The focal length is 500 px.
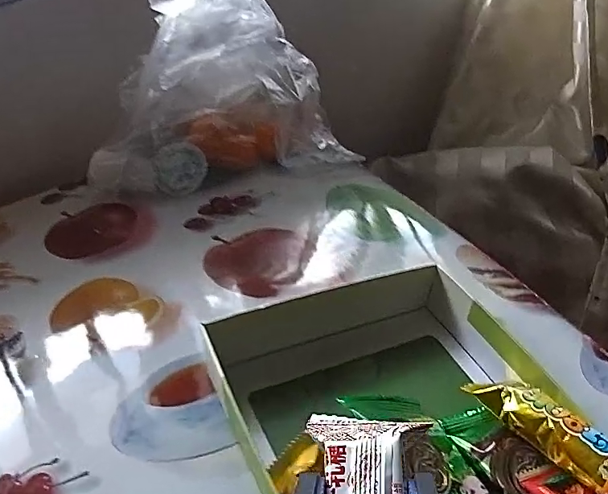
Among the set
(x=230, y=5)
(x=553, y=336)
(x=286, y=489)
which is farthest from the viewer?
(x=230, y=5)

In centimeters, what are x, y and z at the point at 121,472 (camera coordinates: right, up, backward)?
(-9.2, -10.3, -21.0)

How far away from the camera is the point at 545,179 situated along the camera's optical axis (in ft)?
1.868

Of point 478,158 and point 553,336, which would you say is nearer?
point 553,336

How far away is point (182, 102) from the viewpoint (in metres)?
0.397

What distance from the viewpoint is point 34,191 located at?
46.2 centimetres

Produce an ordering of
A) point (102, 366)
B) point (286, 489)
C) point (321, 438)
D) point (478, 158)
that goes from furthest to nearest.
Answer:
point (478, 158) > point (102, 366) > point (286, 489) > point (321, 438)

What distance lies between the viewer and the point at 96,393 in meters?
0.251

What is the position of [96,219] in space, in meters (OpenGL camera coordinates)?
(-0.179, 0.031, -0.405)

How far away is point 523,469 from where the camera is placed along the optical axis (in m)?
0.190

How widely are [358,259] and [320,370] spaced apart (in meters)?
0.114

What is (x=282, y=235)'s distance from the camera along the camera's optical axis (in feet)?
1.257

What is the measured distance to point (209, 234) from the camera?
383 millimetres

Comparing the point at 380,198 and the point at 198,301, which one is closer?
the point at 198,301

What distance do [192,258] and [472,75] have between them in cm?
49.2

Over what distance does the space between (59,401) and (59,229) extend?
19.5cm

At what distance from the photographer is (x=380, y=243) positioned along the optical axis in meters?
0.375

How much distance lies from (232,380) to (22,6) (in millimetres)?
428

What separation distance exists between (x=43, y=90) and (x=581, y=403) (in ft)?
1.753

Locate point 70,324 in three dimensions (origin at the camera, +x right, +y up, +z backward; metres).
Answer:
(-0.154, -0.043, -0.297)

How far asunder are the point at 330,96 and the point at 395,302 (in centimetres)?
39.9

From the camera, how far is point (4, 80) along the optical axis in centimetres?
41.4
